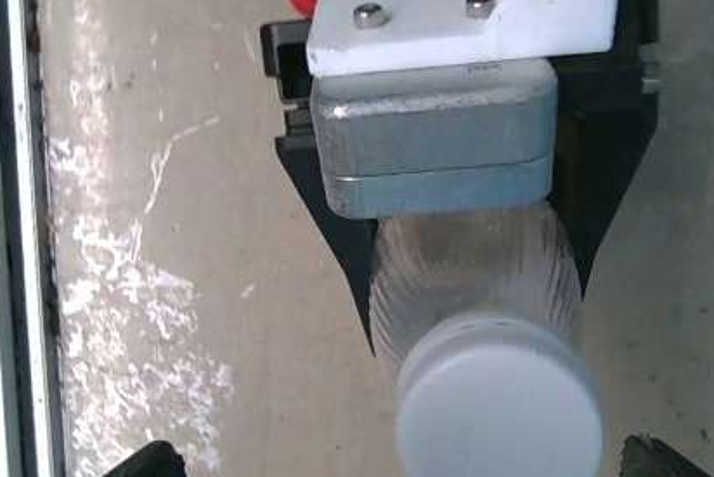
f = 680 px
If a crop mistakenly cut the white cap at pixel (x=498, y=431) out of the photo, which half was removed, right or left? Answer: Right
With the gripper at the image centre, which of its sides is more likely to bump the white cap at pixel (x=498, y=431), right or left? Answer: Right
